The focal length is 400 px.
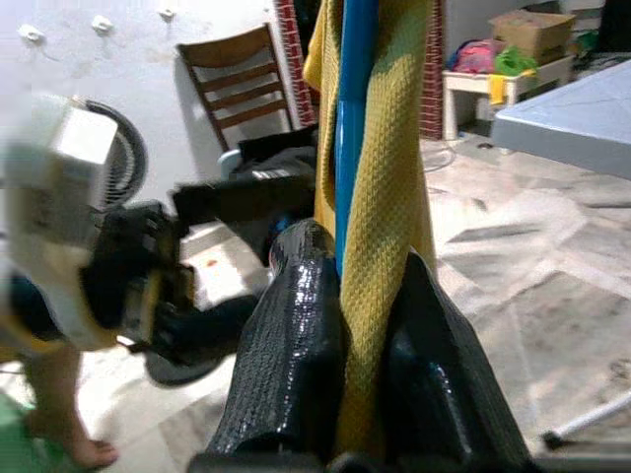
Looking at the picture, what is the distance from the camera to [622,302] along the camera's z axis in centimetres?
105.9

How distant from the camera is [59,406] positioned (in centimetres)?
90.4

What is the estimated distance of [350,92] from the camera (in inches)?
2.64

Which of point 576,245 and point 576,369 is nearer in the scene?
point 576,369

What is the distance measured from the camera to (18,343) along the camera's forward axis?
0.16 m

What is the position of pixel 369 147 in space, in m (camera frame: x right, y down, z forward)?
(0.009, -0.014, 0.063)

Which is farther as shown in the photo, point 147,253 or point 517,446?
point 147,253

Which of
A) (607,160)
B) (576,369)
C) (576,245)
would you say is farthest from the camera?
(576,245)

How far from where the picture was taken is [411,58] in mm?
63

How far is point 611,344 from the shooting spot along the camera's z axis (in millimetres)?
971

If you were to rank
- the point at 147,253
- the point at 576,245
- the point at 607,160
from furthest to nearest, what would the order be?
the point at 576,245
the point at 607,160
the point at 147,253

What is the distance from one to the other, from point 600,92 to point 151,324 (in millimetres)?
667

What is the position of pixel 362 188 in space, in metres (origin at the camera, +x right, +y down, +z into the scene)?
(0.007, -0.007, 0.062)

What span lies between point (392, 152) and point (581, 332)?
46.86 inches

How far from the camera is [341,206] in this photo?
0.225 ft

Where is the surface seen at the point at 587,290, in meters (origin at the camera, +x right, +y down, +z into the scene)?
(0.763, 0.162, 1.110)

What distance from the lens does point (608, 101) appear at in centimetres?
53.0

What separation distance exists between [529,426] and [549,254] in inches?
23.14

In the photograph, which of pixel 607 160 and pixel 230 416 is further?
pixel 607 160

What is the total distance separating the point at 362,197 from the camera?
62 millimetres

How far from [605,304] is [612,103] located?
2.495 feet

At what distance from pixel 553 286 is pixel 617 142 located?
840 mm
